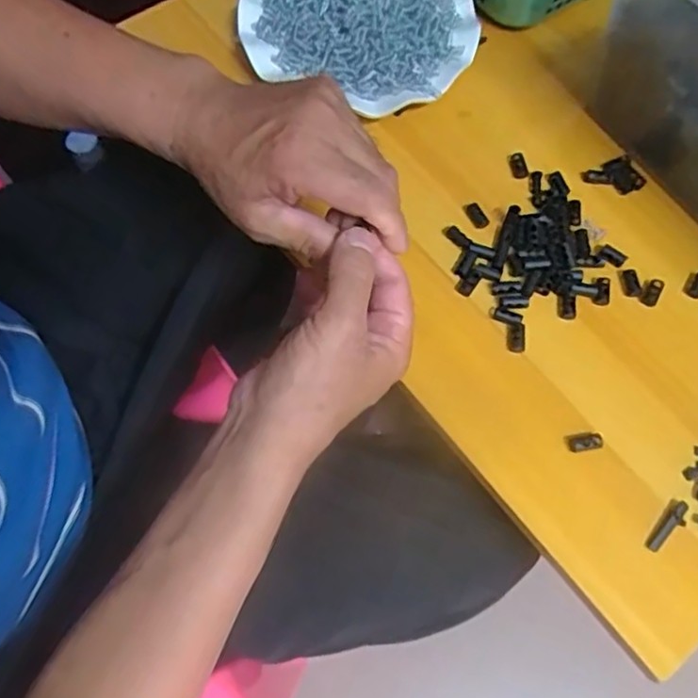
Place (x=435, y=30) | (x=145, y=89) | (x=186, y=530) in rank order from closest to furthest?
(x=186, y=530), (x=145, y=89), (x=435, y=30)

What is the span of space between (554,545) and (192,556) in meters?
0.208

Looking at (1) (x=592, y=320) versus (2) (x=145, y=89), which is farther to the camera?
(1) (x=592, y=320)

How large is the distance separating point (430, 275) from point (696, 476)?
0.208 meters

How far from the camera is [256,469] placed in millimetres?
298

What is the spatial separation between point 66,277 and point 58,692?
0.307m

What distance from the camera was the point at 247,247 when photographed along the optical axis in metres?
0.545

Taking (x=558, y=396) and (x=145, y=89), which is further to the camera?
(x=558, y=396)

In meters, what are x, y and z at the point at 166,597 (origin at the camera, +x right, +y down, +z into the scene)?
(-0.084, 0.114, 0.298)

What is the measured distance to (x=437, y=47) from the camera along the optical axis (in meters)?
0.499

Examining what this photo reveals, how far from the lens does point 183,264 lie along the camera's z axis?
20.33 inches

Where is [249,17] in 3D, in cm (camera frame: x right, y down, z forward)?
(-7.7, -25.5, 49.6)

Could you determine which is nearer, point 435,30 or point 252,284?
point 435,30

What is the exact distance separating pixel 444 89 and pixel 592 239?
0.503ft

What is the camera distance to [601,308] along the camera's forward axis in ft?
1.439

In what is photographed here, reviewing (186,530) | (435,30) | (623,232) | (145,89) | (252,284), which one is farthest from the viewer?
(252,284)

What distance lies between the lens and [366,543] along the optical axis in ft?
1.428

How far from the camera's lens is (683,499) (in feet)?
1.285

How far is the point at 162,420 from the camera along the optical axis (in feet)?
1.830

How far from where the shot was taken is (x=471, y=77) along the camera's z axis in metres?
0.521

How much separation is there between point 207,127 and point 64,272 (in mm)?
228

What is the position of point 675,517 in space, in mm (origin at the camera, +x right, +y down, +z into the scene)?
(193, 100, 385)

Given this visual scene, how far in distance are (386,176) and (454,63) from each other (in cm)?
21.5
